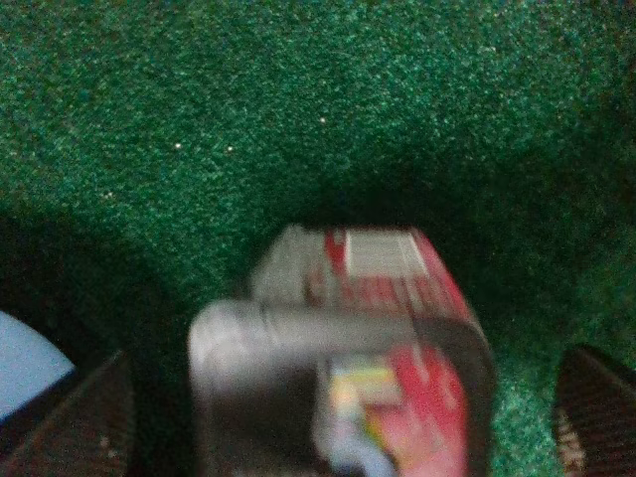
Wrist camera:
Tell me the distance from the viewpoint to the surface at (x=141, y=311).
Looks like 16.7 centimetres.

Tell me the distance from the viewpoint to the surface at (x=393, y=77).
Looks like 15.3 centimetres.

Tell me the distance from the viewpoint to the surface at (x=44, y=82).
Looks like 15.8 centimetres.

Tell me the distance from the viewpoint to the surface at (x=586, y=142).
Looks like 15.4 centimetres.

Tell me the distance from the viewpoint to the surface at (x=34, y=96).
Looks like 15.9 centimetres.

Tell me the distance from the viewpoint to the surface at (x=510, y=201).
Looks like 15.8 centimetres.

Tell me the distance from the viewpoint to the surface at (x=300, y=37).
Around 15.3 centimetres.

